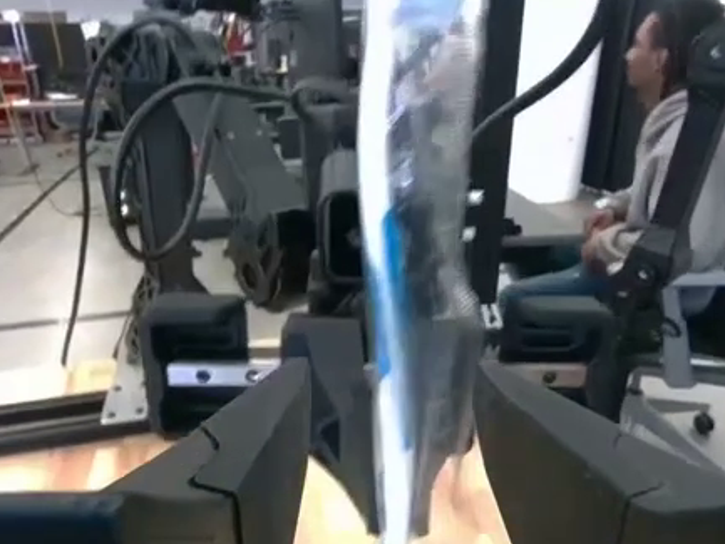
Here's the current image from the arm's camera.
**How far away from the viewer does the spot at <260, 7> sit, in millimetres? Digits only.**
1084

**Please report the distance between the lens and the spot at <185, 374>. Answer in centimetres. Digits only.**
20.7

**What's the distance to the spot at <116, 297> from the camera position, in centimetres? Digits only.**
274.2

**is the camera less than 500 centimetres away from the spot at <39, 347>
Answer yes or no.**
Yes

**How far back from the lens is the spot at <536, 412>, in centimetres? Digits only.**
8.2

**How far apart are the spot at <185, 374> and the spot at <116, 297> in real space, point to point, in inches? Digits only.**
110.5

